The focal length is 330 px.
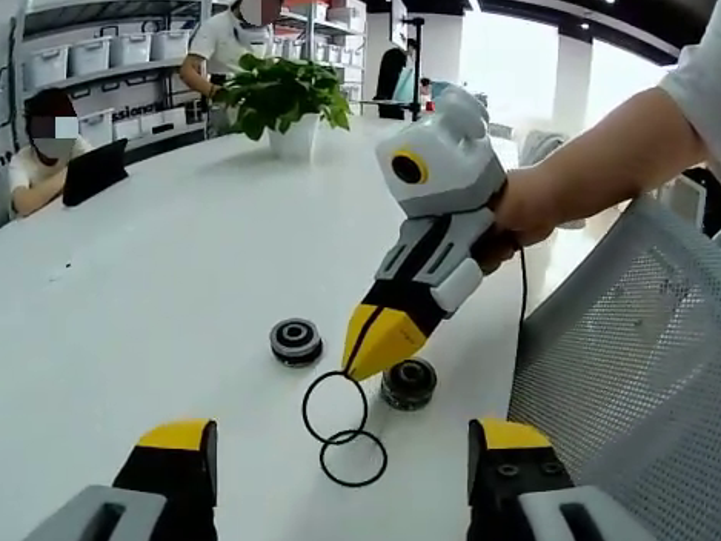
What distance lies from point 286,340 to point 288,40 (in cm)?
362.4

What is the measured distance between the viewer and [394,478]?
0.589ft

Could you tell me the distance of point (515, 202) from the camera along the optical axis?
0.212m

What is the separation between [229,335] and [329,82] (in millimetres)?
726

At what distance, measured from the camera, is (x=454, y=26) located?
13.678 feet

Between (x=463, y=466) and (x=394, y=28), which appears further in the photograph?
(x=394, y=28)

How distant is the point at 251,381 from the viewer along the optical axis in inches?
9.43

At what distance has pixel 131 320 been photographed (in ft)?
0.923

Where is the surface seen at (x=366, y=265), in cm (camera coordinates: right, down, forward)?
(0.7, -0.7, 39.6)

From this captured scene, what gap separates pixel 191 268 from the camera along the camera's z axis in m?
0.371

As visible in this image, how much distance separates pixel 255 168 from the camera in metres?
0.766

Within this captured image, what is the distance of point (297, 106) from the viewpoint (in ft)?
2.360

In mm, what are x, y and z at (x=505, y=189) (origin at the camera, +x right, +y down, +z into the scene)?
(103, -58, 212)

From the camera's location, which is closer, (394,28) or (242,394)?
(242,394)

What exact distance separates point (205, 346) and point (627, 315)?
1.201 feet

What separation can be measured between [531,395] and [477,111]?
0.796 feet

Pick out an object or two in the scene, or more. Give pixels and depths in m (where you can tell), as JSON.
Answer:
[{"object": "loose ring", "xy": [354, 457]}, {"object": "wheels", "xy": [297, 341], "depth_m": 0.254}]

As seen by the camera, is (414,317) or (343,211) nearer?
(414,317)
